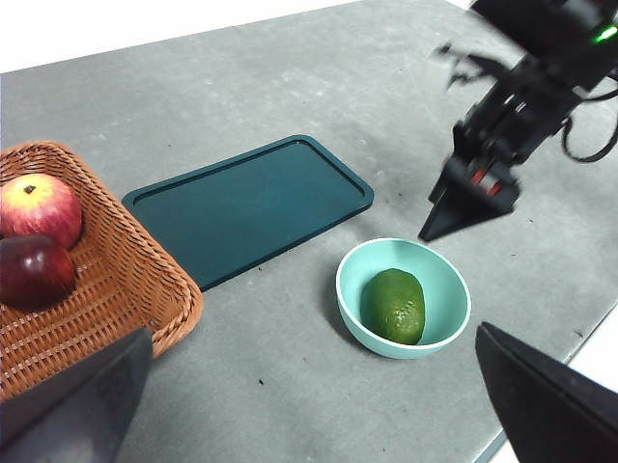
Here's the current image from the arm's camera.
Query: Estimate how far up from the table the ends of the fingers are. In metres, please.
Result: 0.255
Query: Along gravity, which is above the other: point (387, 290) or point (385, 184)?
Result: point (387, 290)
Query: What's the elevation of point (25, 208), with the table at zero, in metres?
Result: 0.073
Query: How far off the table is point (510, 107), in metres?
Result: 0.194
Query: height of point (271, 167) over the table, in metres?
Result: 0.000
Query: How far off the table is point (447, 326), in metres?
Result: 0.031
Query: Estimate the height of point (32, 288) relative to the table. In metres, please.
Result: 0.049
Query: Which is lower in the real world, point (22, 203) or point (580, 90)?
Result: point (22, 203)
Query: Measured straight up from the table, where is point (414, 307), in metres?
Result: 0.046
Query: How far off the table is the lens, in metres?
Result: 0.365
